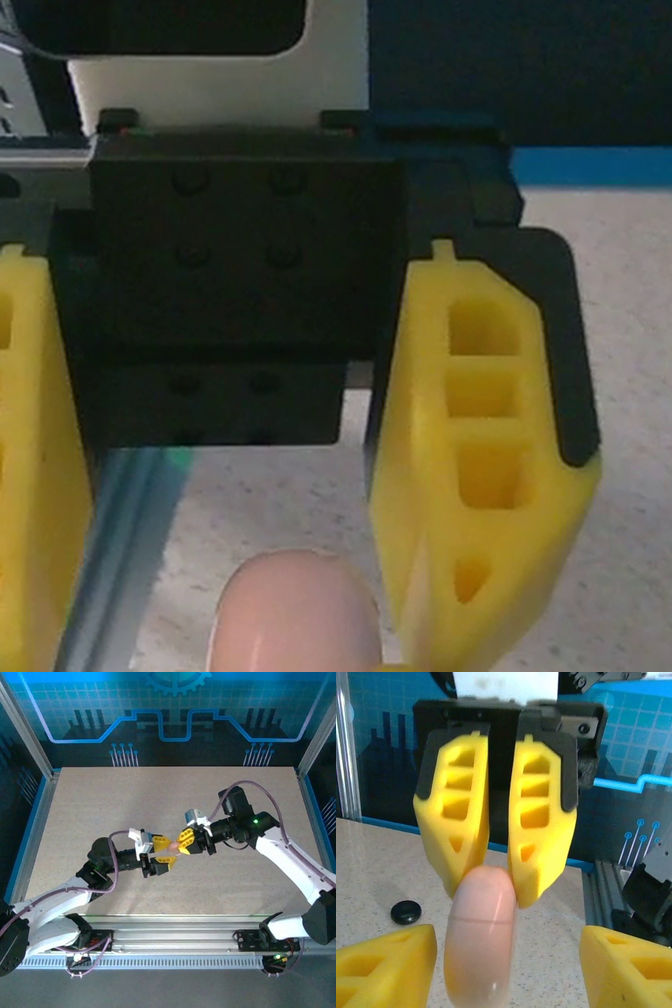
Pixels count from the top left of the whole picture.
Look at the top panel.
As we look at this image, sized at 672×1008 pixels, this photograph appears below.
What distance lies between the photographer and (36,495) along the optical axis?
0.357 ft

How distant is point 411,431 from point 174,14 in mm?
65

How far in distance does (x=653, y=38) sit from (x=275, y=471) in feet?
1.47

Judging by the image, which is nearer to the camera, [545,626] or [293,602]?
[293,602]

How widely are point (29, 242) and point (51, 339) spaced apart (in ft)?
0.05

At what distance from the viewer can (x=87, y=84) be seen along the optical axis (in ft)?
0.49

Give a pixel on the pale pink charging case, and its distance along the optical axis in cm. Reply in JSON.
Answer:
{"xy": [295, 633], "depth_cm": 8.9}

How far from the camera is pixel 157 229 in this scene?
14.9cm

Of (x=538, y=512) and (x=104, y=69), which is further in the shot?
(x=104, y=69)

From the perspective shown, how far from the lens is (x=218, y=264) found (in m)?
0.15

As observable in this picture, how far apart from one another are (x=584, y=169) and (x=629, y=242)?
0.12 metres

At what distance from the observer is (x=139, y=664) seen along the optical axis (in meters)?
0.38

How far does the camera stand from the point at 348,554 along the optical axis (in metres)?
0.43

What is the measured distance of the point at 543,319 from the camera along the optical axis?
0.13m

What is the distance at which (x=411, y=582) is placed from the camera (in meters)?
0.12

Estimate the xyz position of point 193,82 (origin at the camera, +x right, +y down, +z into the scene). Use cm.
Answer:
(-2.5, -4.4, 15.1)

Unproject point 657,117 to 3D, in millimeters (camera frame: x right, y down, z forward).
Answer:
(255, -173, 715)

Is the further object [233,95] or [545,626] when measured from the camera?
[545,626]
